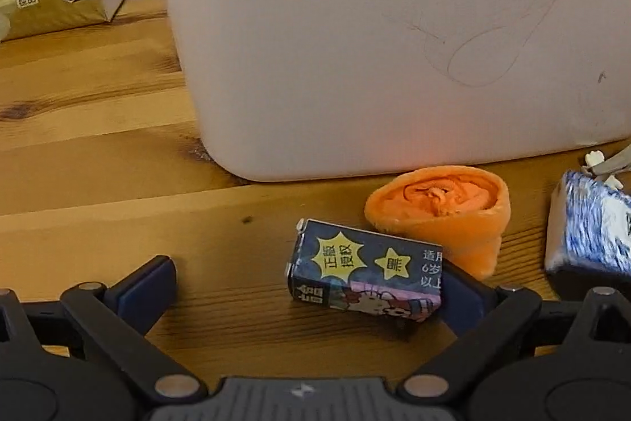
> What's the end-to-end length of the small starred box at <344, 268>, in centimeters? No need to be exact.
around 5 centimeters
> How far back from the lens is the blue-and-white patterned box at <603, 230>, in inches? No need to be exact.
around 6 inches
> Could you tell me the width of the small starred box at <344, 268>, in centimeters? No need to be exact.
around 3 centimeters
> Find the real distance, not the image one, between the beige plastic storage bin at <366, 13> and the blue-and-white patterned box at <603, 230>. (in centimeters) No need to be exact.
around 13 centimeters
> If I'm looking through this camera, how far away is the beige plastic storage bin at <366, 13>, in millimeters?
around 114 millimeters
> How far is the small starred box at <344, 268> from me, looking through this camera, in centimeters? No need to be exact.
around 13 centimeters
